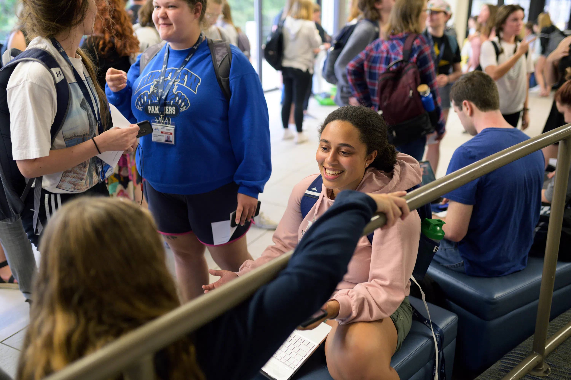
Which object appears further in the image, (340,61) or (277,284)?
(340,61)

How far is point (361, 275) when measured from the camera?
4.86ft

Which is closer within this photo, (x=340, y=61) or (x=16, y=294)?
(x=16, y=294)

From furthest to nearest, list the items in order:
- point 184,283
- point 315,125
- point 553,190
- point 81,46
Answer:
point 315,125 → point 81,46 → point 184,283 → point 553,190

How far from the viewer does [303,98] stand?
527 cm

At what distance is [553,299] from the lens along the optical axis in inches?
78.5

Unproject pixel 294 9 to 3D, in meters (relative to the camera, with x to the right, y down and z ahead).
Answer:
(0.10, -2.05, 5.11)

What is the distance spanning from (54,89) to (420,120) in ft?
6.71

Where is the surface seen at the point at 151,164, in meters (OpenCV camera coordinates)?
(-0.53, -0.10, 1.77)

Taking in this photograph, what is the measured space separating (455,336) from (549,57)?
3.01 m

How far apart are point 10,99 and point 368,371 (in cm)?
130

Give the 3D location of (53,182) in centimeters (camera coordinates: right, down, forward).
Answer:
(-75, -2, 145)

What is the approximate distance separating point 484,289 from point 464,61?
6.61m

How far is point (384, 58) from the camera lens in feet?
8.98

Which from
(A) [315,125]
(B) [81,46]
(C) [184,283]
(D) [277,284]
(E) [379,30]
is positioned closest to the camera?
(D) [277,284]

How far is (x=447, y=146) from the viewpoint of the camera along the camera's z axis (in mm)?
5422

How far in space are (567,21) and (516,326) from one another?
472 inches

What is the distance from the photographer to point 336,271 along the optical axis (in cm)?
75

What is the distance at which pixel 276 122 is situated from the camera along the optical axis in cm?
640

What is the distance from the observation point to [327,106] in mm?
7590

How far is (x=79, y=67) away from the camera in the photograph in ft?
4.77

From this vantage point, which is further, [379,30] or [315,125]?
[315,125]

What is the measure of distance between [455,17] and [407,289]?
32.8ft
